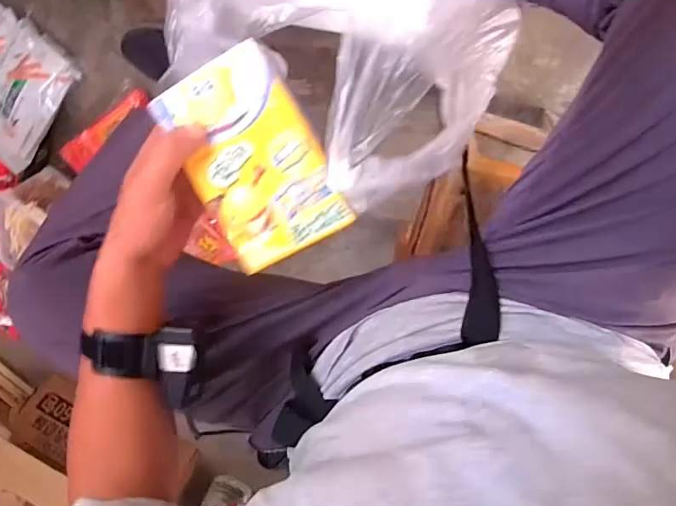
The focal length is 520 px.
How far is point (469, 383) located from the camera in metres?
0.307

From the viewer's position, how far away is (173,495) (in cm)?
39.4

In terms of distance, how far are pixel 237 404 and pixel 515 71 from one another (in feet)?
1.935

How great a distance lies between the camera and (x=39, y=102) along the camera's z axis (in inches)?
32.90

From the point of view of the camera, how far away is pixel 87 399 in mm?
363

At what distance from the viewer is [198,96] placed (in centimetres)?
35.6

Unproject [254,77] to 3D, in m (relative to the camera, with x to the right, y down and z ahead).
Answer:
(-0.058, -0.123, 0.350)

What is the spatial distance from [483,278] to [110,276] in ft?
0.898

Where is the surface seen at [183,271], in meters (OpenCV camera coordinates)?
(-0.158, 0.021, 0.524)

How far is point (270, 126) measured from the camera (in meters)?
0.364

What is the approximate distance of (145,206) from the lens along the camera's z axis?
14.24 inches

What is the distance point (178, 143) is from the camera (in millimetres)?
356

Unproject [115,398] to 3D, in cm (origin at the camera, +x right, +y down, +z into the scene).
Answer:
(-16.5, 11.7, 36.5)

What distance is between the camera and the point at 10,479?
134.2 cm
